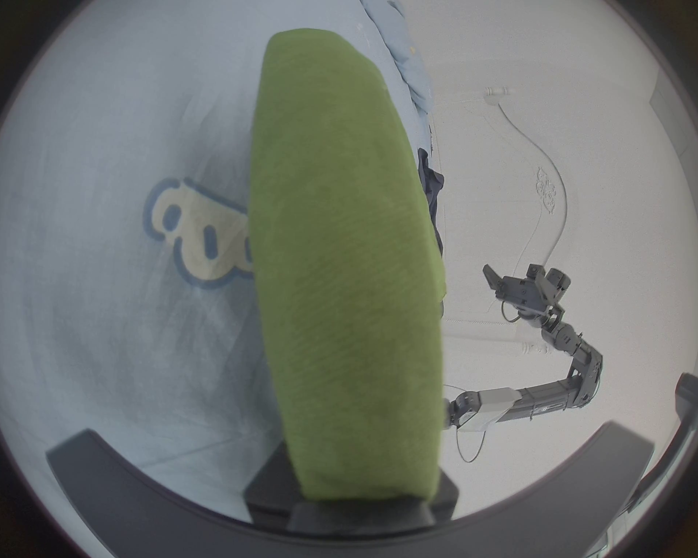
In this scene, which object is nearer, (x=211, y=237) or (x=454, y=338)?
(x=211, y=237)

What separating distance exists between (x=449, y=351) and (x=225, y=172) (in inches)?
36.50

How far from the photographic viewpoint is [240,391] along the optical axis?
72 millimetres

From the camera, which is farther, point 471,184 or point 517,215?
point 471,184

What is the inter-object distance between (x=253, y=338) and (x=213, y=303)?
1.01 inches

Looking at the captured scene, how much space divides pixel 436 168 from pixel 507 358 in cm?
95.3

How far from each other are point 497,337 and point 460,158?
86.3 cm

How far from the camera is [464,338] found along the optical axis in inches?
28.78

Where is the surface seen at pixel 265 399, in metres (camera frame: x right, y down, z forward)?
(-0.043, 0.063, 0.083)

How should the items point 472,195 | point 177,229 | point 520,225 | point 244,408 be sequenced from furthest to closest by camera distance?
point 472,195, point 520,225, point 244,408, point 177,229

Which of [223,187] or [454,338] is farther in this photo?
[454,338]

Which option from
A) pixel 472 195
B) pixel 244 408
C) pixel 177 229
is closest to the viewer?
pixel 177 229

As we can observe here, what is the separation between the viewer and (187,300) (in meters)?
0.056

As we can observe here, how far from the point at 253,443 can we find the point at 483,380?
0.950m

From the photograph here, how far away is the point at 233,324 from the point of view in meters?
0.072

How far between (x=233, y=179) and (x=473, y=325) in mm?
907

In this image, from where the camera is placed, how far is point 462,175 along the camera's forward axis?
0.761m

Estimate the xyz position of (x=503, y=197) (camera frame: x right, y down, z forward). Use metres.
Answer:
(0.695, -0.364, 0.661)

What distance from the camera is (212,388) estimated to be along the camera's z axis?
0.061m

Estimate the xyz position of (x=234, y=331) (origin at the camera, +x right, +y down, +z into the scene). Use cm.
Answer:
(-4.9, 2.3, 7.3)

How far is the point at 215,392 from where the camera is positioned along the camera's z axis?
0.062 metres

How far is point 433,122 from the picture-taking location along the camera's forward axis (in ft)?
2.722

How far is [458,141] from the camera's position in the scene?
76.5 cm
